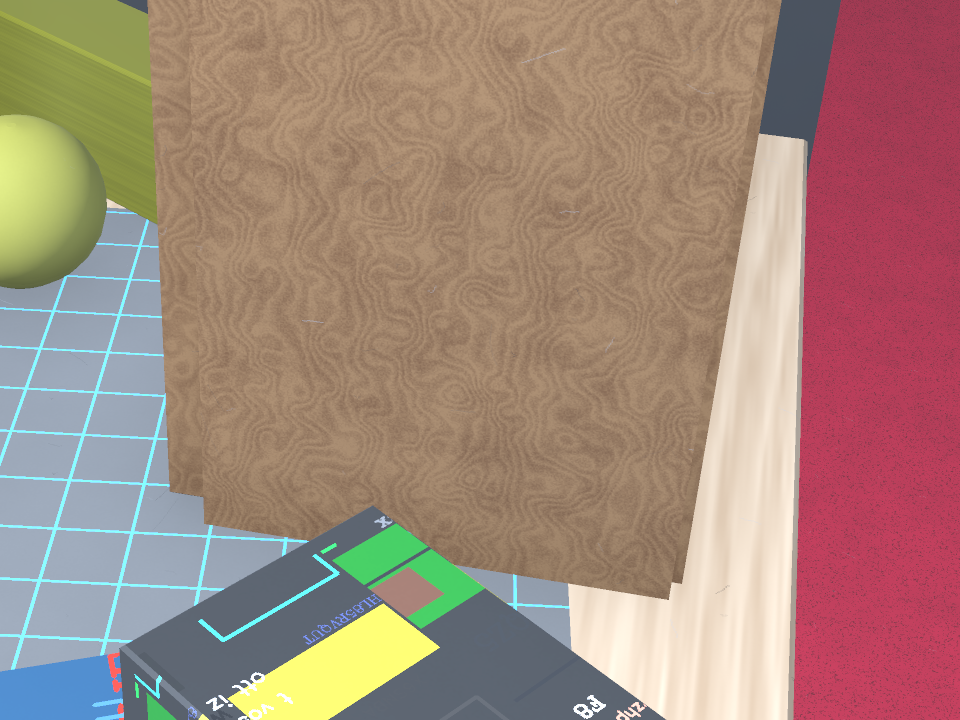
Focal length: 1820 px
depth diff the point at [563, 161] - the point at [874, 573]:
-1534 millimeters
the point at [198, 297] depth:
539 millimeters
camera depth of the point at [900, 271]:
2555 millimeters
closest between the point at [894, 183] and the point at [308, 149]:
the point at [308, 149]
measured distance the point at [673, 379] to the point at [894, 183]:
2324 millimeters
